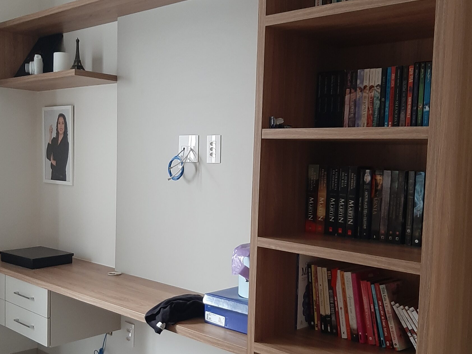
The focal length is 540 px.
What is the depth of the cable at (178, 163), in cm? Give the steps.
Endpoints: (184, 146), (171, 180)
Physical span ~ 16.8 cm
Apparent span = sqrt((184 - 171)**2 + (180 - 146)**2) = 36 px
Depth = focal length * physical span / apparent span = 540 * 16.8 / 36 = 252.0 cm
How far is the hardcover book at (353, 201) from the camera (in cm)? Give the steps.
Endpoints: (354, 165), (351, 237)
Physical span ~ 23.5 cm
Apparent span = sqrt((354 - 351)**2 + (237 - 165)**2) = 72 px
Depth = focal length * physical span / apparent span = 540 * 23.5 / 72 = 176.2 cm
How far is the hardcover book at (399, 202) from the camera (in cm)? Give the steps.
Endpoints: (401, 170), (398, 244)
Physical span ~ 22.8 cm
Apparent span = sqrt((401 - 398)**2 + (244 - 170)**2) = 74 px
Depth = focal length * physical span / apparent span = 540 * 22.8 / 74 = 166.4 cm
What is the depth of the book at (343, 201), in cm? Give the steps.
Endpoints: (344, 166), (340, 236)
Physical span ~ 23.3 cm
Apparent span = sqrt((344 - 340)**2 + (236 - 166)**2) = 70 px
Depth = focal length * physical span / apparent span = 540 * 23.3 / 70 = 179.7 cm
